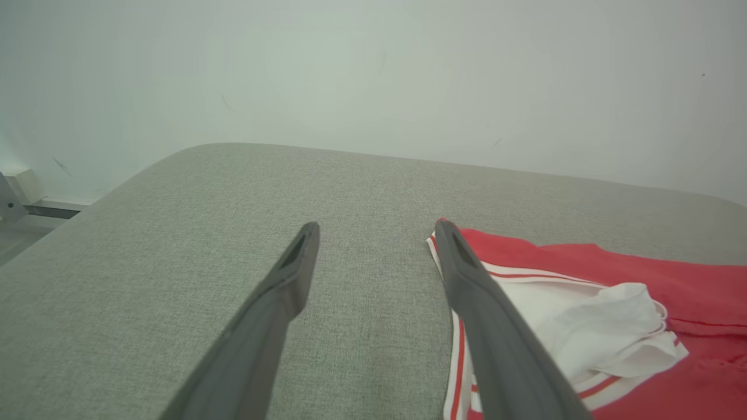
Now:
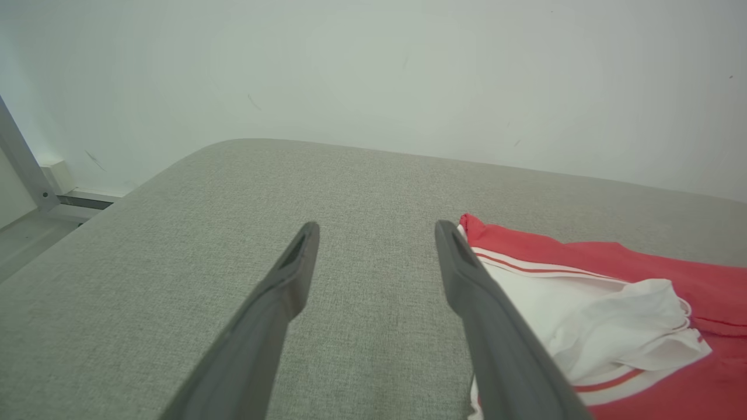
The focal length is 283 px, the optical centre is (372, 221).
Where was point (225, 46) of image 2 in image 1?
[196, 48]
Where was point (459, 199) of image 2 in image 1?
[436, 202]
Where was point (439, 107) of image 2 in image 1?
[418, 108]
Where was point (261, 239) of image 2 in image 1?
[228, 251]
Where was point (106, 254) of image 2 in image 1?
[61, 271]
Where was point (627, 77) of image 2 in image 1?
[601, 77]
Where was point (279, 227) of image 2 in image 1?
[247, 237]
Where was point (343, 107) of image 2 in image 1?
[321, 109]
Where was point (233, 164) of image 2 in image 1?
[202, 171]
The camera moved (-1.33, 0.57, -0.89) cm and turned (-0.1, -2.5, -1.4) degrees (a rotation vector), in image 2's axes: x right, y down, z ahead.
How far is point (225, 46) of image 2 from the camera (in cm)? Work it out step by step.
Same point in image 1: (196, 48)
Lens distortion: small
With the camera's turn undone = (196, 48) rotated by (0.1, 2.5, 1.4) degrees = (217, 48)
Shift in x = 217 - 225 = -8 px, too small to triangulate
Estimated depth: about 53.4 cm
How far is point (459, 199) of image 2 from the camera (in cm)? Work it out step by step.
Same point in image 1: (436, 202)
Lens distortion: small
With the camera's turn undone = (436, 202) rotated by (0.1, 2.5, 1.4) degrees = (450, 203)
Shift in x = 450 - 459 = -9 px, too small to triangulate
Estimated depth: about 33.0 cm
